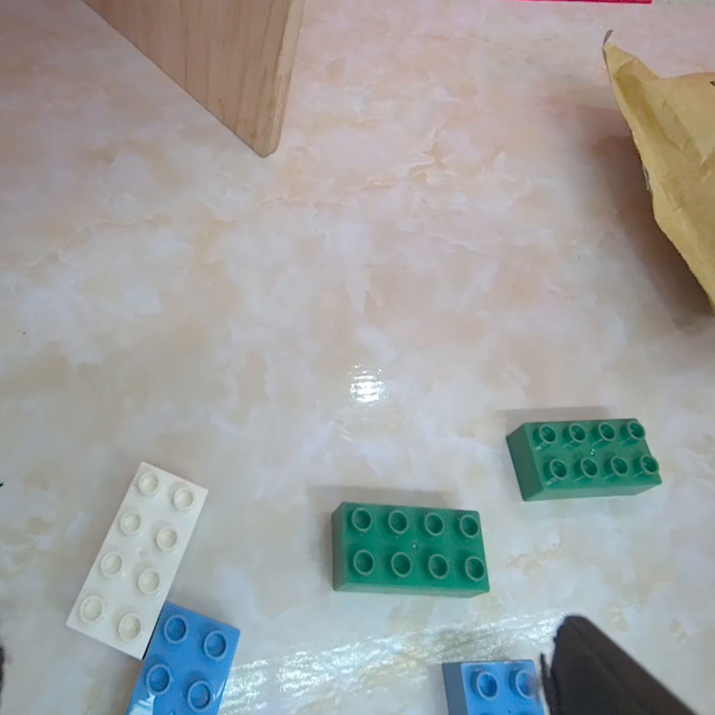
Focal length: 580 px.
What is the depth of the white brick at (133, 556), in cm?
23.2
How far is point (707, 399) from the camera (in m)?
0.33
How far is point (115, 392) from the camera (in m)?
0.28
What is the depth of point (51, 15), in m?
0.41
